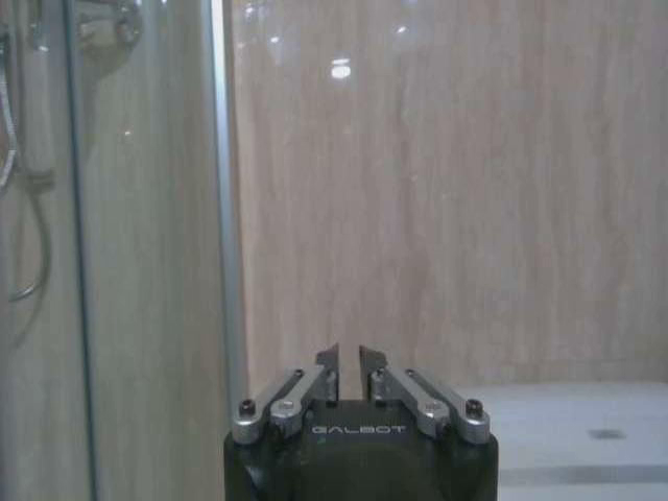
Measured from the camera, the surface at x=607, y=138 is 691 millimetres away.
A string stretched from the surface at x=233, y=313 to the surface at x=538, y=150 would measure 691 millimetres.
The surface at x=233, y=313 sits 735 millimetres from the camera.
